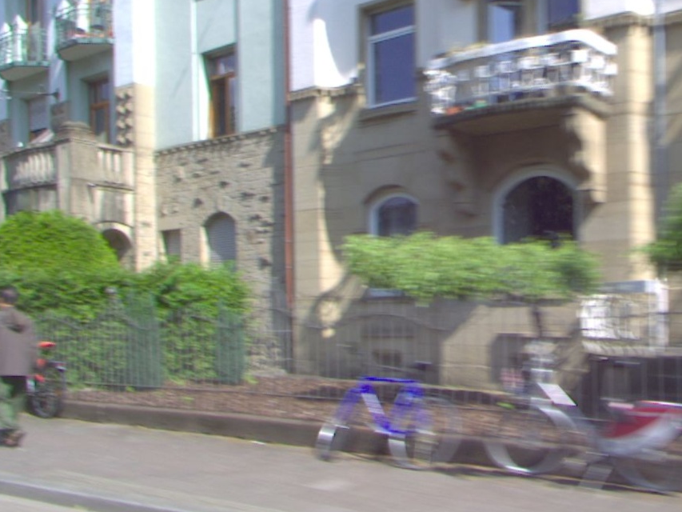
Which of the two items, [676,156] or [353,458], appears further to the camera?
[676,156]

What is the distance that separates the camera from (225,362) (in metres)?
13.9

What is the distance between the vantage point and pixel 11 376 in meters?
9.52

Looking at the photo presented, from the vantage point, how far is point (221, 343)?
1408cm

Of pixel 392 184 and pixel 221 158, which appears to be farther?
pixel 221 158

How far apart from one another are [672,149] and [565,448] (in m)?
7.37

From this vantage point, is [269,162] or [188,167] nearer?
[269,162]

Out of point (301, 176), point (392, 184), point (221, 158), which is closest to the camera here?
point (392, 184)

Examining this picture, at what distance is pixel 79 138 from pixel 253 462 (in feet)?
44.9

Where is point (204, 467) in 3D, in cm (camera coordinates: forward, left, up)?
(769, 125, -191)

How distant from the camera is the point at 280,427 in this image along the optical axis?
8.57 metres

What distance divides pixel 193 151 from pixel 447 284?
41.0ft

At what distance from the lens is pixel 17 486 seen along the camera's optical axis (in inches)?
291

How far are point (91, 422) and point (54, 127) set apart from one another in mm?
14309

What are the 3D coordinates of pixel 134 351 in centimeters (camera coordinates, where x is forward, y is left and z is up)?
(1303, 310, -145)

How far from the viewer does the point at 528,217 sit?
560 inches

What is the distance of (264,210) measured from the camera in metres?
18.2

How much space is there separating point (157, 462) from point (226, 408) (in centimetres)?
171

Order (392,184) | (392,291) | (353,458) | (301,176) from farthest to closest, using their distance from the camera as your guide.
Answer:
(301,176) > (392,184) > (392,291) > (353,458)

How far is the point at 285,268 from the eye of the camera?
17.8 m

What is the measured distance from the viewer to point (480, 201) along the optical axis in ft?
45.1

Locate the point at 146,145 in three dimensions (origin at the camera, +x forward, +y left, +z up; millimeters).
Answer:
(20940, 4584, 2565)

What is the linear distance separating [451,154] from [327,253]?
424cm
